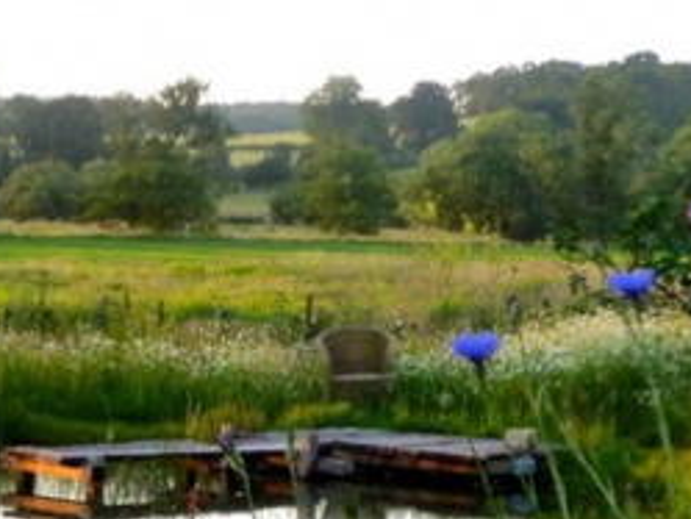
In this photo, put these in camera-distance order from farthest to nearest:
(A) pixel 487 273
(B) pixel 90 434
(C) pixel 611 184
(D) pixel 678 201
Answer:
(C) pixel 611 184, (A) pixel 487 273, (D) pixel 678 201, (B) pixel 90 434

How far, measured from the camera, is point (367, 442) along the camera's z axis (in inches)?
586

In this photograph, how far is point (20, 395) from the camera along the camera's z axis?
17145 millimetres

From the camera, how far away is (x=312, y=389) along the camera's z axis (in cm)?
1863

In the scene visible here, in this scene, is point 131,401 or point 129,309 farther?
point 129,309

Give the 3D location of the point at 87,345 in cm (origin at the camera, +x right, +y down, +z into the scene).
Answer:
(-247, 82, 1906)

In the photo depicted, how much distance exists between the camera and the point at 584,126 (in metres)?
81.2

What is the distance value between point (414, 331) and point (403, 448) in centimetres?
1035

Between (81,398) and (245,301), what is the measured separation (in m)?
17.6

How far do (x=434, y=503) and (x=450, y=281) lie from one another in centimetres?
2085

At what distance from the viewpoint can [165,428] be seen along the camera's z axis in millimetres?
17143

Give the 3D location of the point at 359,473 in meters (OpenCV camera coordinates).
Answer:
(0.11, 1.62, 15.16)

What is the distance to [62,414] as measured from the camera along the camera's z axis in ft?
57.2

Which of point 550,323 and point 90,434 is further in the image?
point 550,323

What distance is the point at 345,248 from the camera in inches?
2452

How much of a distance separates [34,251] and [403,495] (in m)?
47.0

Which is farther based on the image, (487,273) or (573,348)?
(487,273)

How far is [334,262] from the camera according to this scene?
49471 millimetres

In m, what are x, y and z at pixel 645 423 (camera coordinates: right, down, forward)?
(2.40, 1.32, 16.16)

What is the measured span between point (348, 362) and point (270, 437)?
3.07 meters

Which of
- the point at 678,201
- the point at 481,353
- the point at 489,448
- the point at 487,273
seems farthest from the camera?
the point at 487,273

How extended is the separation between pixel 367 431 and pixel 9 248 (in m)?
46.2

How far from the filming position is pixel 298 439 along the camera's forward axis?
14.6 meters
